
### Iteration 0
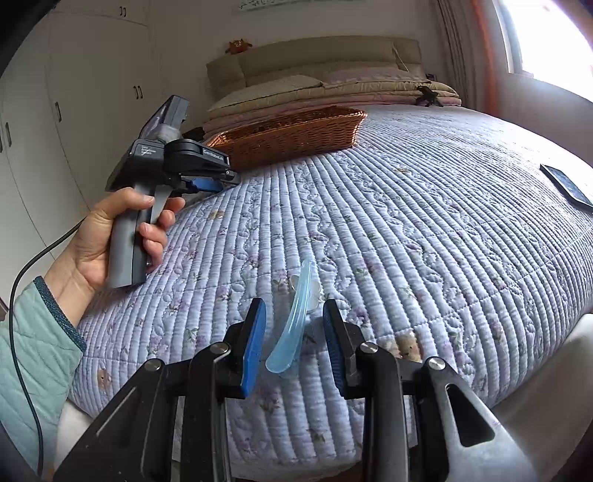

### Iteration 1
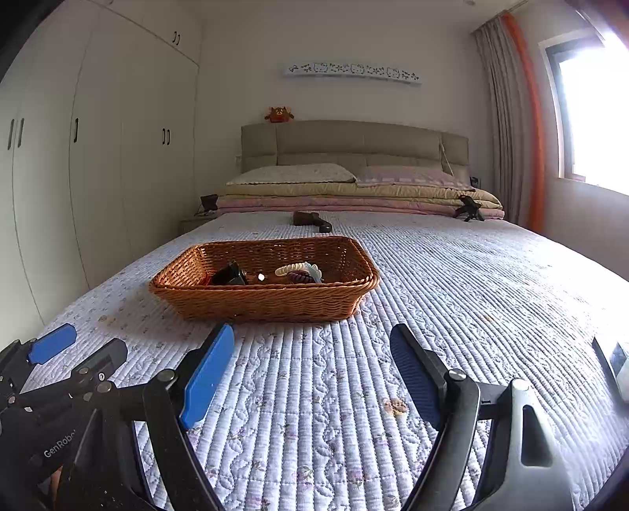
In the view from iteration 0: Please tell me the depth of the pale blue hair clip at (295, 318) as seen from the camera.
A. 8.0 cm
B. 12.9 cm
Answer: B
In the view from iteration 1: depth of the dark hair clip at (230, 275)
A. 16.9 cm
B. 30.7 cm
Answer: B
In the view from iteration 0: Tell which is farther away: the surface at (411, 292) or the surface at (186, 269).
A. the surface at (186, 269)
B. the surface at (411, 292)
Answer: A
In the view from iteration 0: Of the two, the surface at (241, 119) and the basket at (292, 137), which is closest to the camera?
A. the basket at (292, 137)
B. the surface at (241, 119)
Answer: A
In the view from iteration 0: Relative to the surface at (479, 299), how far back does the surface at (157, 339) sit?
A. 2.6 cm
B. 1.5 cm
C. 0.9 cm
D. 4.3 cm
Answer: A
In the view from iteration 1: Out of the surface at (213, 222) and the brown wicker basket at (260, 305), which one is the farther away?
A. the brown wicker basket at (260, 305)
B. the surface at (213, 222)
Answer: B
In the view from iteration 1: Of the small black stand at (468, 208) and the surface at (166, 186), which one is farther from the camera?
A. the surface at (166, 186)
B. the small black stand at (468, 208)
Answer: A
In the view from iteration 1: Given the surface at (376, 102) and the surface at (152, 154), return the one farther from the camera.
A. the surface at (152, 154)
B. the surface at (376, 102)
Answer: B
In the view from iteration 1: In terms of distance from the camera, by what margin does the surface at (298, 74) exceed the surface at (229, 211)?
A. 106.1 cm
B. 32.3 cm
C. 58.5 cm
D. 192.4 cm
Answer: B
